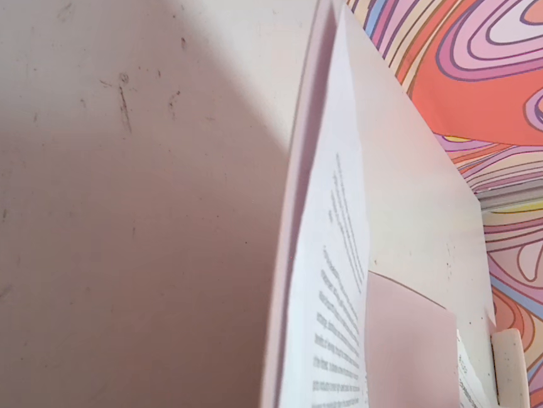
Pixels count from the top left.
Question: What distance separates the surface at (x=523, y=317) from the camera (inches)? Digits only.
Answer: 31.3

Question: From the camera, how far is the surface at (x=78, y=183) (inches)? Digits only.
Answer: 5.7

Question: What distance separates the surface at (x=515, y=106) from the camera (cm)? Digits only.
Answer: 62.3

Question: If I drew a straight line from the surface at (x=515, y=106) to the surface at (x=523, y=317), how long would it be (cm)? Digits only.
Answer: 40.0

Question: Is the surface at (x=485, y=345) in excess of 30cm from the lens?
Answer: yes

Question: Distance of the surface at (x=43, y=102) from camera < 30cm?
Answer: yes

